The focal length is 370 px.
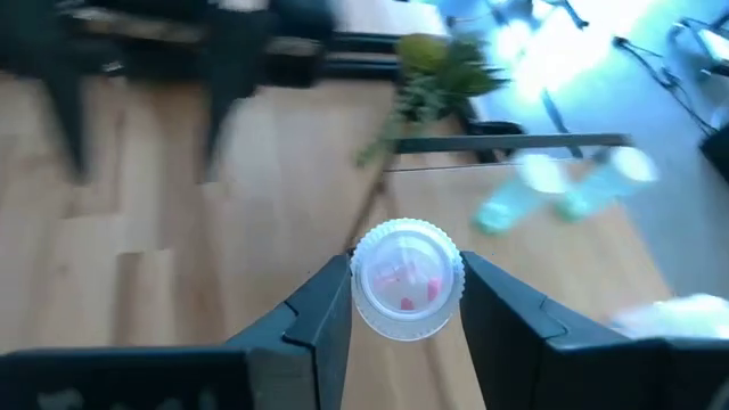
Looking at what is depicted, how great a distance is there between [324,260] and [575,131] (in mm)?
2000

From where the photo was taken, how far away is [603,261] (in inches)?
10.54

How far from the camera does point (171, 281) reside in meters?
0.32

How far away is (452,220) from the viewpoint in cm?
25.1

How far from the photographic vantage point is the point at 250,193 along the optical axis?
0.38m

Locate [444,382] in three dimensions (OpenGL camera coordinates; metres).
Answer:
(0.067, -0.164, -0.341)

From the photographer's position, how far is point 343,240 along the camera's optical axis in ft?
1.26

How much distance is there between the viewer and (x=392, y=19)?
58.6cm

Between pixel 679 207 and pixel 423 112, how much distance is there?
2042 millimetres

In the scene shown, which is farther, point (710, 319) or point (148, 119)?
point (148, 119)

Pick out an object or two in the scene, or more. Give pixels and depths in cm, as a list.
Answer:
- small bottle (407, 280): 9.7 cm

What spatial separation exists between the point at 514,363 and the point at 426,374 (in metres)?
0.30

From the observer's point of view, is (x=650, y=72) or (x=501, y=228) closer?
(x=501, y=228)

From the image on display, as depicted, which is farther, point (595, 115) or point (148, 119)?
point (595, 115)

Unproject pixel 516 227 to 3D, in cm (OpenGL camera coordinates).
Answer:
(10.3, -1.6, -26.3)

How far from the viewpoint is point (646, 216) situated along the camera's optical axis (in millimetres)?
1745

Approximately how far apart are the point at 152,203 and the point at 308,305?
1.125 ft

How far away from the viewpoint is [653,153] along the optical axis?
2.02 metres
